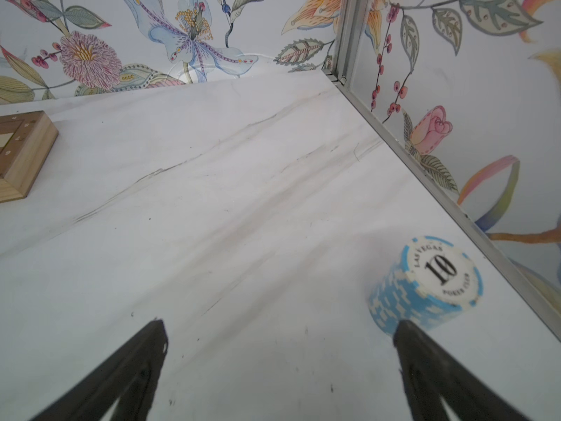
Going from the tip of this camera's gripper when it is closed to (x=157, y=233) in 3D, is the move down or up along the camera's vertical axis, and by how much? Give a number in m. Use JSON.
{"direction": "up", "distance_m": 0.027}

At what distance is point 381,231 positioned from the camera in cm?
22.8

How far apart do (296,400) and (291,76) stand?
0.448 metres

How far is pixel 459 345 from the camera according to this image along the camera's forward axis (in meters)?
0.170

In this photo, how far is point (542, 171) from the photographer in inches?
8.80

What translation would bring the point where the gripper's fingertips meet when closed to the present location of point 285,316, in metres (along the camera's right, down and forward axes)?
(0.004, 0.027, 0.082)

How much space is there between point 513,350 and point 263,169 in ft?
0.833

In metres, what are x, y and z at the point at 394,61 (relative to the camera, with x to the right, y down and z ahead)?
(0.183, -0.221, 0.369)

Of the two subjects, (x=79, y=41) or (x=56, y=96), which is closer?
(x=79, y=41)

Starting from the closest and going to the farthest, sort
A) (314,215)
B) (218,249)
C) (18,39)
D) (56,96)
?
(218,249), (314,215), (18,39), (56,96)

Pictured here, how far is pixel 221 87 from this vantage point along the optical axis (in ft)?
1.345

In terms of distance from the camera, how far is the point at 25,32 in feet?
1.158

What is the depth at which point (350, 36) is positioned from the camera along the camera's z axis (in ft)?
1.460

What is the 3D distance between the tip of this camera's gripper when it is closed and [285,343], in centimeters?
8.1

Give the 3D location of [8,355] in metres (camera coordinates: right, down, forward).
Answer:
(-0.184, 0.092, 0.161)

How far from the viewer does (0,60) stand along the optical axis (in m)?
0.365

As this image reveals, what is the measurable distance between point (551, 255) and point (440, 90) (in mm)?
209

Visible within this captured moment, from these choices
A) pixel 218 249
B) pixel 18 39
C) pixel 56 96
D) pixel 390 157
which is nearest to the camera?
pixel 218 249

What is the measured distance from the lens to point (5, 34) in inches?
13.74

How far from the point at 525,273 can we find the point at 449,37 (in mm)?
263

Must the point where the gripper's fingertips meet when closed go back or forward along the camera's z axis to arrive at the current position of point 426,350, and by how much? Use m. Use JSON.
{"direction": "back", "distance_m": 0.019}

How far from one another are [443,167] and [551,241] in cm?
13.0

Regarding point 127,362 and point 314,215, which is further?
point 314,215

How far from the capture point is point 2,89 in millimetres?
389

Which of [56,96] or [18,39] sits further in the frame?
[56,96]

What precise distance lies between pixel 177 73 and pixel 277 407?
50.3 cm

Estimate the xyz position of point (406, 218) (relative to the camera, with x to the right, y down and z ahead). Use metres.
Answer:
(0.126, 0.007, 0.237)
